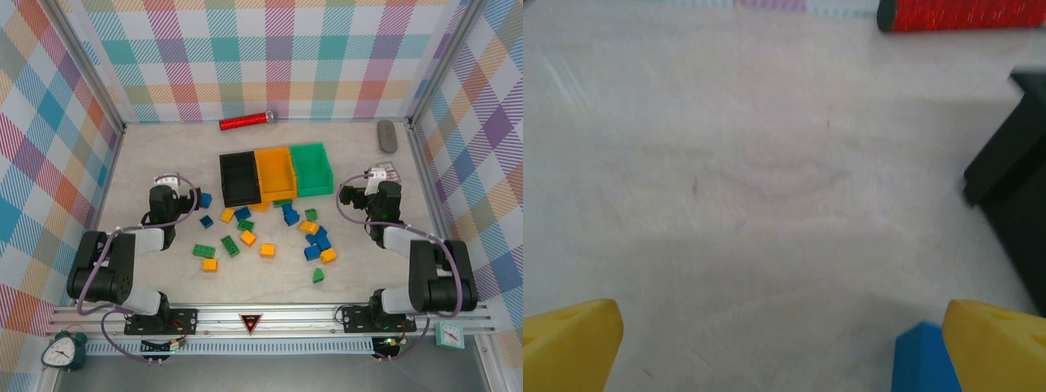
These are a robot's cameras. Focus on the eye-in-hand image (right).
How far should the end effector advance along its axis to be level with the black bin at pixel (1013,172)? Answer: It's 0.095 m.
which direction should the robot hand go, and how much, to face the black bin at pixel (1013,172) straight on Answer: You'd go 0.128 m to the right and 0.008 m up.
